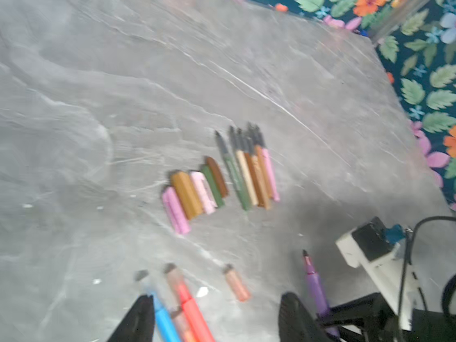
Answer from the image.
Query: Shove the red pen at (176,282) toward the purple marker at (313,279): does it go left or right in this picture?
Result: right
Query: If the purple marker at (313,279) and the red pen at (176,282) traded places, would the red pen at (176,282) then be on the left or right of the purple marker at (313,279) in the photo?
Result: right
